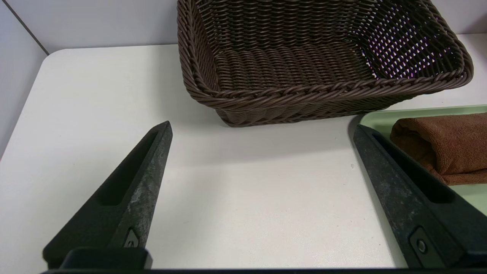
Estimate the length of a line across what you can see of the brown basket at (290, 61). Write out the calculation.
Physical size: about 29.1 cm
Opposite edges: (181, 63), (471, 63)
Size in the image = 471 - 181 = 290 px
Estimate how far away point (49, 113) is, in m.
0.315
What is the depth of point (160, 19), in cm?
35.4
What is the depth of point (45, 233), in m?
0.243
